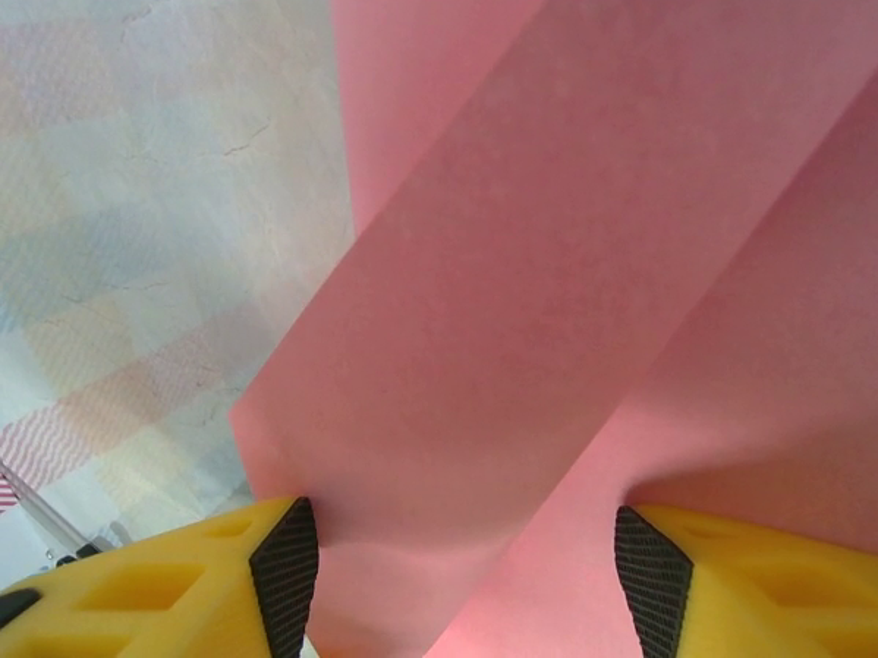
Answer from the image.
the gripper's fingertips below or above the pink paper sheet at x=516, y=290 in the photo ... Below
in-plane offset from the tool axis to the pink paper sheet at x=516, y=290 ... Right: 0.5 centimetres, up: 4.5 centimetres
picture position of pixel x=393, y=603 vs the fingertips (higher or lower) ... Lower
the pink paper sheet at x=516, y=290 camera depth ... 6.7 centimetres
